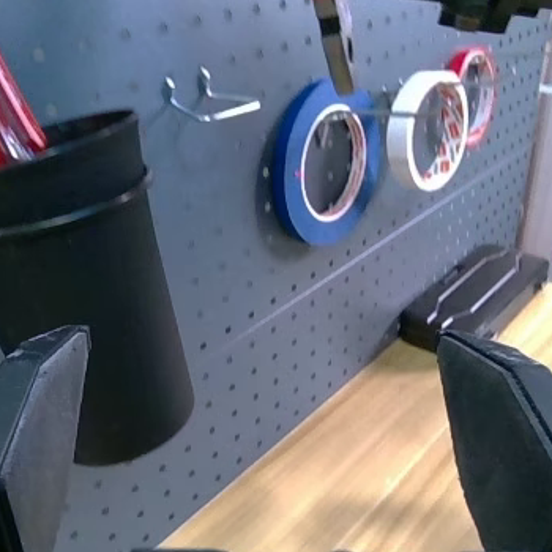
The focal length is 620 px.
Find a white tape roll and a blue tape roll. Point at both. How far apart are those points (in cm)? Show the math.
White tape roll: at (428, 90), depth ≈ 46.1 cm
Blue tape roll: at (314, 227), depth ≈ 44.2 cm
Gap in the image plane ≈ 13.7 cm
Depth gap = 46.1 − 44.2 = 1.9 cm
Straight-line distance = √(gap in the image plane² + depth gap²) = √(13.7² + 1.9²) = 13.8 cm
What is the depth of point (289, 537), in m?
0.439
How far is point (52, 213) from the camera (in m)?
0.184
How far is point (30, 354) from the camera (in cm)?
10.5
